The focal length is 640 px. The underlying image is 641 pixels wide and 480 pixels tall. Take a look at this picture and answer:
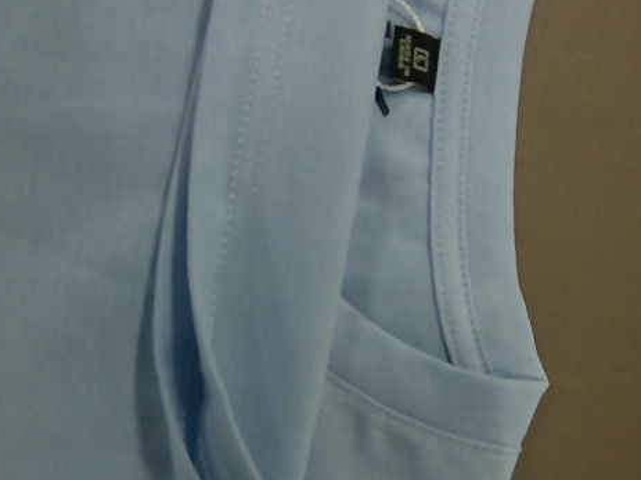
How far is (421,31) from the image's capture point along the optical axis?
0.561 feet

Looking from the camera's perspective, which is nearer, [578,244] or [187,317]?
[187,317]

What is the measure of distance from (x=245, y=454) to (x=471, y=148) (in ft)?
0.325

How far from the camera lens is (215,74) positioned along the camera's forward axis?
0.157m

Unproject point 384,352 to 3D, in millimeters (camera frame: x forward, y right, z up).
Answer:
(166, 17, -29)

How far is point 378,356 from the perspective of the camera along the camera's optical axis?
6.53 inches

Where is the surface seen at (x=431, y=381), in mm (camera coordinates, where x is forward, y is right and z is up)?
(168, 29, -37)

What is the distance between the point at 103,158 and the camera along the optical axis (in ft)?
0.499

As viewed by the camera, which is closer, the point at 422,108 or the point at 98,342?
the point at 98,342

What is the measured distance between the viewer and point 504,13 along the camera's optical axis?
17.7 cm

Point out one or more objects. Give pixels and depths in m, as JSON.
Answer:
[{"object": "ribbed collar", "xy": [465, 184], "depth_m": 0.174}, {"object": "dark label", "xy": [421, 57], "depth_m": 0.171}]

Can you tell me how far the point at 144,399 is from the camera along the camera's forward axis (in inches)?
5.99

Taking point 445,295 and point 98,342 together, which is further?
point 445,295

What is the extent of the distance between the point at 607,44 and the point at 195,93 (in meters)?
0.118

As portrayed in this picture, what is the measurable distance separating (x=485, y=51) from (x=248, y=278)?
90 millimetres

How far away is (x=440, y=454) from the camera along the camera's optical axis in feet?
0.549

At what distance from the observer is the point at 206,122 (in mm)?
156
